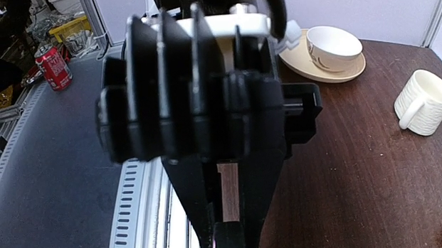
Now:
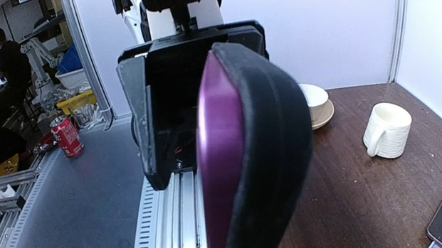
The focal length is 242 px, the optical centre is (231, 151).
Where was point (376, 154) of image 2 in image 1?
[408, 127]
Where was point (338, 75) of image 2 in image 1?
[370, 26]
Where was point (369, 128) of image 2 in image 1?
[404, 95]
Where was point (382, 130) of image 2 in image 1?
[421, 102]
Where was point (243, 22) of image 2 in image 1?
moved
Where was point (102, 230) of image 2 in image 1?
[81, 179]
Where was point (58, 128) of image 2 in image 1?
[43, 59]
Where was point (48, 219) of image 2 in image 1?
[27, 164]
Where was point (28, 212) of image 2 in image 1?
[8, 154]
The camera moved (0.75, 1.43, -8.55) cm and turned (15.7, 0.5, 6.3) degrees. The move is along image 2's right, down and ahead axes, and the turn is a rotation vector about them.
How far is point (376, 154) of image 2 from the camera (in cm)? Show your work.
Same point in image 1: (408, 127)
Lens distortion: too large to triangulate
Depth by eye ≈ 45.1 cm
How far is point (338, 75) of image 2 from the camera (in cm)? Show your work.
Same point in image 1: (370, 26)
Lens distortion: too large to triangulate
Depth by eye ≈ 74.2 cm
